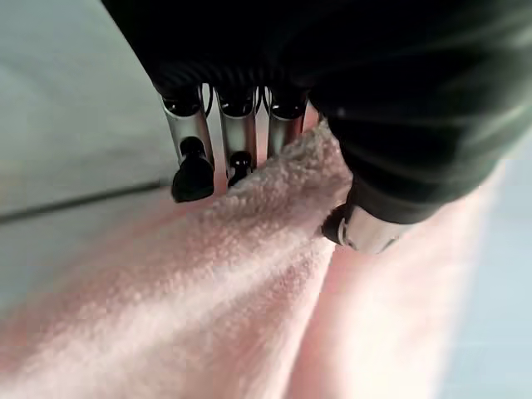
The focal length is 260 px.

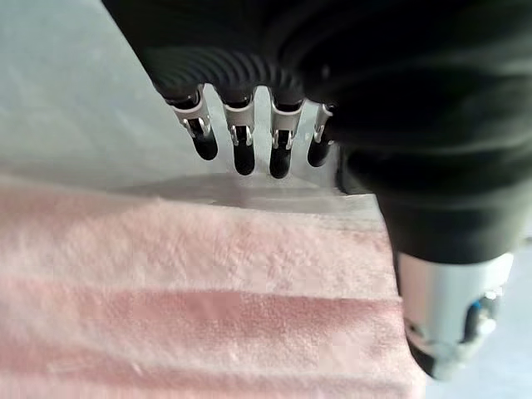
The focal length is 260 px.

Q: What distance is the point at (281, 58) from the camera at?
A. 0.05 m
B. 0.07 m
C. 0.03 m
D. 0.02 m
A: B
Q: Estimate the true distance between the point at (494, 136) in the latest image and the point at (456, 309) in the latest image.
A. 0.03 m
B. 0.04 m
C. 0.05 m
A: C
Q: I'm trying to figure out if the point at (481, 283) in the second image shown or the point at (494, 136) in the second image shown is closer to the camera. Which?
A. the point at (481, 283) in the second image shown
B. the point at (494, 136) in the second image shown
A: B
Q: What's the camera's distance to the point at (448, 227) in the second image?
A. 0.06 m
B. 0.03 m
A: A
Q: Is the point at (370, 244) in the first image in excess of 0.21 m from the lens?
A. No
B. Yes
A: A
